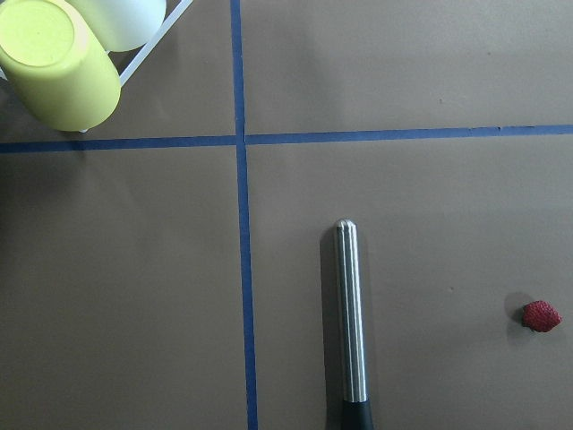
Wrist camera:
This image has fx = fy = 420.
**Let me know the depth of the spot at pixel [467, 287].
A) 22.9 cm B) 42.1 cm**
B)

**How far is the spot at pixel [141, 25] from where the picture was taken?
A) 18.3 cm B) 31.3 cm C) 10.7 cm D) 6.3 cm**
B)

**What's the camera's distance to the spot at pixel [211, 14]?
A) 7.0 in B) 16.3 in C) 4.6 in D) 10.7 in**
B)

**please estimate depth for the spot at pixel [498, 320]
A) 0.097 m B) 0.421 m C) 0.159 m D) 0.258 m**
B)

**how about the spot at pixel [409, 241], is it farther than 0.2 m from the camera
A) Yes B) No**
A)

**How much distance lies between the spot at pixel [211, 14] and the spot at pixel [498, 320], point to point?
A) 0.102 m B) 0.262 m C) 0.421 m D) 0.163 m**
C)

